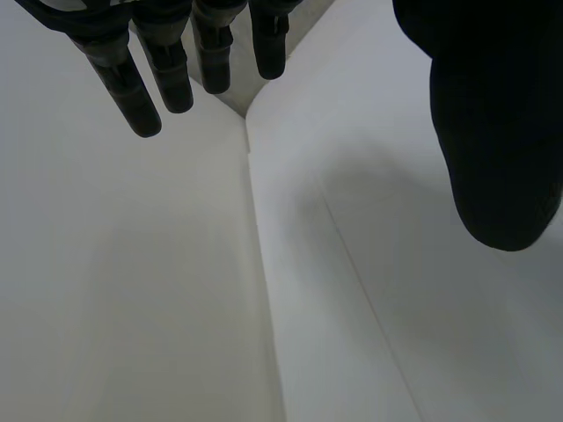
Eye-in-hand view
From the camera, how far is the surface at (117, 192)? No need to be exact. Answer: 12 inches
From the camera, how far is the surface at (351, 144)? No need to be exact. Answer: 13 inches
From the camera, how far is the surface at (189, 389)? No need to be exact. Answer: 10 inches
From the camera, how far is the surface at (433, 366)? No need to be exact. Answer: 8 inches
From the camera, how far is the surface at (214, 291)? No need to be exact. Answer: 13 inches
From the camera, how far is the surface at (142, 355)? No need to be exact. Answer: 10 inches
